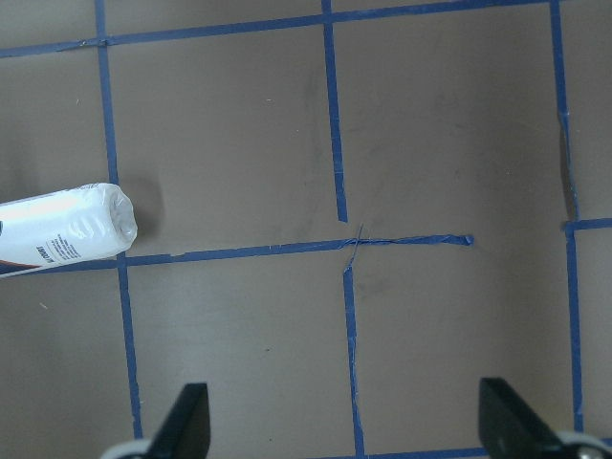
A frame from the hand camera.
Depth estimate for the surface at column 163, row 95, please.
479 millimetres

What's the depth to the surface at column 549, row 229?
473 millimetres

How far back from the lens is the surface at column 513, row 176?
471 millimetres

